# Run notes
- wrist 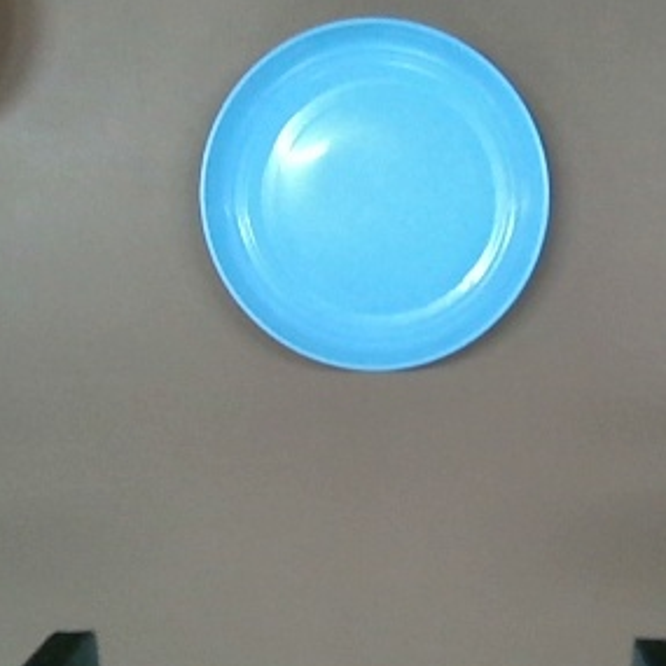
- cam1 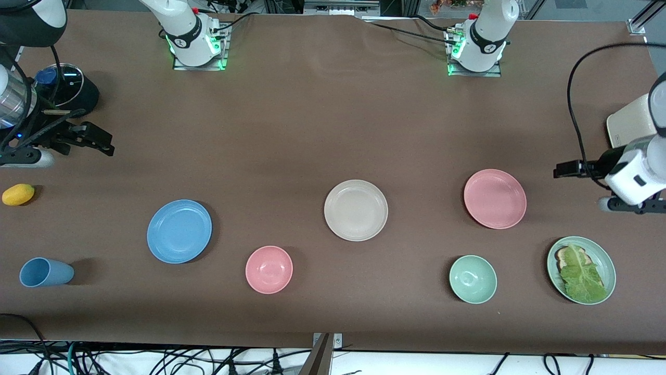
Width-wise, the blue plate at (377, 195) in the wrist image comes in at twenty centimetres.
